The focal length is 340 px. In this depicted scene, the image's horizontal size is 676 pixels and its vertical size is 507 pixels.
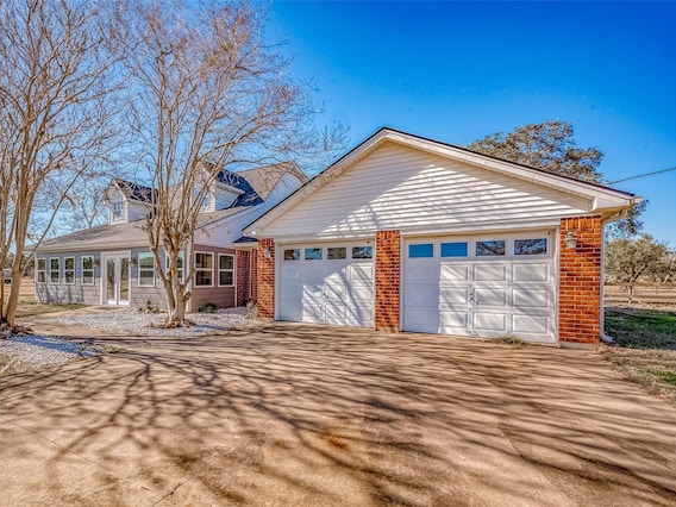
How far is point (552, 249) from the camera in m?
7.44

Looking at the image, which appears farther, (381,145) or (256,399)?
(381,145)

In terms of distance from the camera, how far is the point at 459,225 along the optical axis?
26.8 feet

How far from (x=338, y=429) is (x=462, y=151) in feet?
22.6

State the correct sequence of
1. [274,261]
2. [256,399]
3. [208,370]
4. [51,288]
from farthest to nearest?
1. [51,288]
2. [274,261]
3. [208,370]
4. [256,399]

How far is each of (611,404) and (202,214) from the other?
15.3 metres

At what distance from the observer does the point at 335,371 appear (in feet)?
17.4

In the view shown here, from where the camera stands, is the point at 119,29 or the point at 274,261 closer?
the point at 119,29

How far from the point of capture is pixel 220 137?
9024mm

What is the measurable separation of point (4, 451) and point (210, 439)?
1.75m

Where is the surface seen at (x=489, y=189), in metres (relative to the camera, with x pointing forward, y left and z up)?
(7.93, -3.54, 1.48)

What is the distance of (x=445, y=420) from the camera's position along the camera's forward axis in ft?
11.6

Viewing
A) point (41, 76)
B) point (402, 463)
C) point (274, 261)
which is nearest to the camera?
point (402, 463)

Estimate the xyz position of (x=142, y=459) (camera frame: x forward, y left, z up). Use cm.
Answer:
(276, 162, -171)

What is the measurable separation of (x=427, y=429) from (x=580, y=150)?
20.9 meters

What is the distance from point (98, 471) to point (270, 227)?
8.53 meters

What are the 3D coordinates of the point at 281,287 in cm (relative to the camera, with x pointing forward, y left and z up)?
(1080, 182, -109)

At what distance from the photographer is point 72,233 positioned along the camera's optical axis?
713 inches

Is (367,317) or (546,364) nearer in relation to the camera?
(546,364)

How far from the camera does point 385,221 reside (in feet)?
29.7

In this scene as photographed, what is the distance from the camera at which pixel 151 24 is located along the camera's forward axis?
7.66 metres

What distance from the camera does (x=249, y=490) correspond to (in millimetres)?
2399

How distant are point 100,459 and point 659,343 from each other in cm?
1015
